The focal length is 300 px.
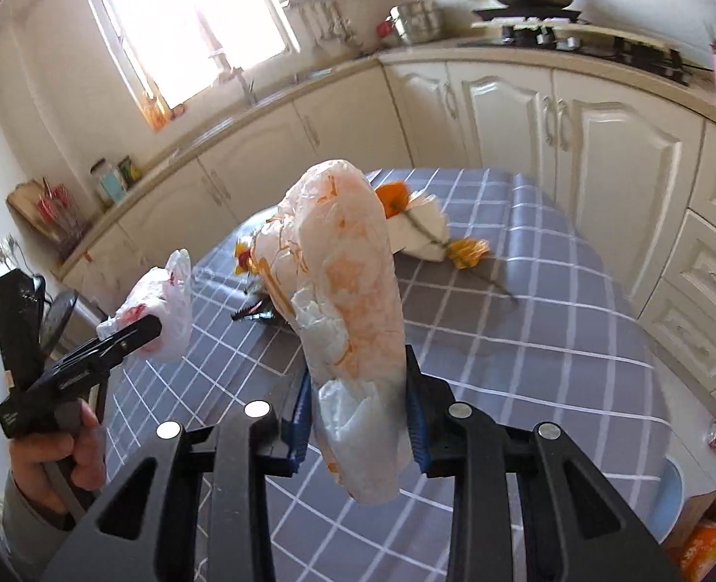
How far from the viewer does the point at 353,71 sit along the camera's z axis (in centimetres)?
101.3

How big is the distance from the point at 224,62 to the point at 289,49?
430mm

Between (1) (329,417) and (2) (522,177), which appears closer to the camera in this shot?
(1) (329,417)

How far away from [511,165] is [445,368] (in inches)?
36.08

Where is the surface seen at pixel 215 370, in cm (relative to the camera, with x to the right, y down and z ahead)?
(-13.8, 7.8, 26.5)

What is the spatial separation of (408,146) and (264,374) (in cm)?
137.6

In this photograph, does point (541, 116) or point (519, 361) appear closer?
point (519, 361)

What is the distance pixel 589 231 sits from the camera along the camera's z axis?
2.274 ft

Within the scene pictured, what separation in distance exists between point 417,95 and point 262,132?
2.084ft

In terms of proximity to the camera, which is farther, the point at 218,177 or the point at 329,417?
the point at 218,177

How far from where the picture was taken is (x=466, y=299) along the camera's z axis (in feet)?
0.726

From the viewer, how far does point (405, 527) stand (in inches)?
5.19

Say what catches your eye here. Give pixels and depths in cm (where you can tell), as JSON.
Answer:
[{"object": "small dark clip", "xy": [255, 314], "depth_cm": 29.1}, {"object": "yellow wrapper", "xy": [245, 258]}, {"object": "orange bag", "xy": [709, 539]}, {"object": "pale blue stool", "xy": [670, 495]}, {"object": "dried flower", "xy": [470, 253], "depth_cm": 23.5}]

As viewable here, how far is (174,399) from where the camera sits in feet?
0.840

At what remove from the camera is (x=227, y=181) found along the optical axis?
106.7 cm

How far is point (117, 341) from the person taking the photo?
16.1 centimetres

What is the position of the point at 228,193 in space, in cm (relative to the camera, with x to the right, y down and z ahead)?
(-52.5, -39.0, 109.6)

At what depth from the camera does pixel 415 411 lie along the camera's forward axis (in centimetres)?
8.7
